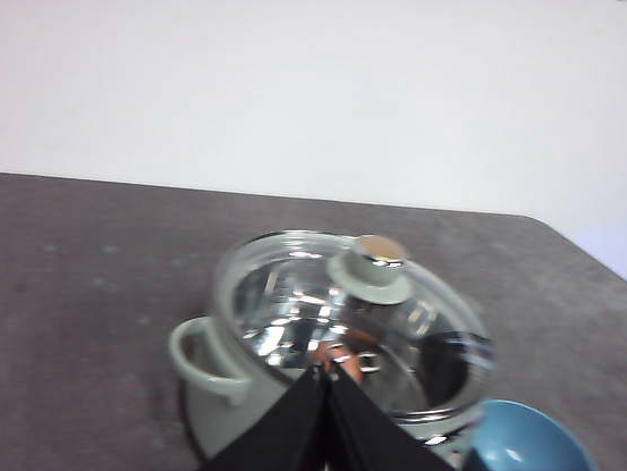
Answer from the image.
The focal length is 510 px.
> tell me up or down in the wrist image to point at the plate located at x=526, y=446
down
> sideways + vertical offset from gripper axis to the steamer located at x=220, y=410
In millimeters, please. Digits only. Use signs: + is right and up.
-73, -147
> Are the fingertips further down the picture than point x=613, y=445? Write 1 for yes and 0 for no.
0
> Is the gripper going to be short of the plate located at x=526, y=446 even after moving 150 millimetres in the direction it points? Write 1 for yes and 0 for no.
1
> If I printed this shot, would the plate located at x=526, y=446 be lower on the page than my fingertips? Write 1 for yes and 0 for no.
1
